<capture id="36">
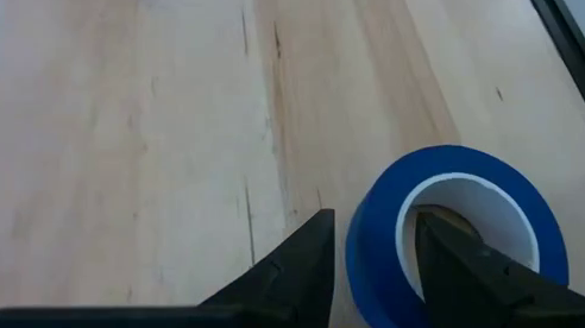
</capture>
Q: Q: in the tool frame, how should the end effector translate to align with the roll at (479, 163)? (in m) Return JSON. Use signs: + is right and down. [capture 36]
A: {"right_m": 0.032, "down_m": -0.014}
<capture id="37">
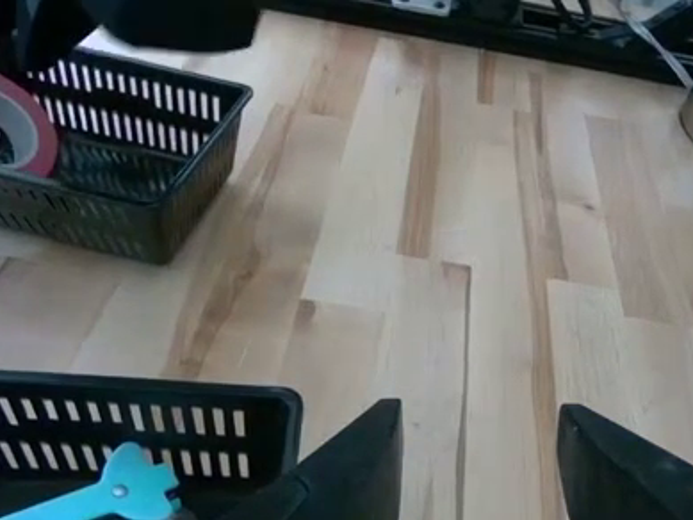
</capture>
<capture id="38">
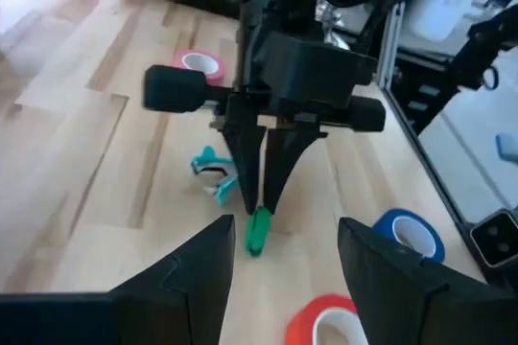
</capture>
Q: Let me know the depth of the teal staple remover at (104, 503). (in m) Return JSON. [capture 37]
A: {"value_m": 0.186}
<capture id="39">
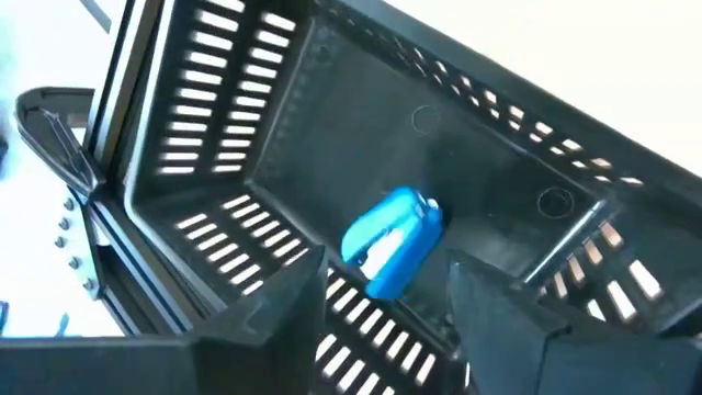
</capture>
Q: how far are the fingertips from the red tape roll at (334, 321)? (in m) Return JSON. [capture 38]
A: {"value_m": 0.136}
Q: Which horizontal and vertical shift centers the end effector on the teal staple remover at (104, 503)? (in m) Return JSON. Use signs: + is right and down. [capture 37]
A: {"right_m": -0.116, "down_m": 0.062}
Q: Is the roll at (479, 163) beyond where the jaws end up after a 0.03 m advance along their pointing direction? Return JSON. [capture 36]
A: {"value": false}
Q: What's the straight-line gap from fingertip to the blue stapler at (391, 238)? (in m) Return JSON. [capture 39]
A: {"value_m": 0.023}
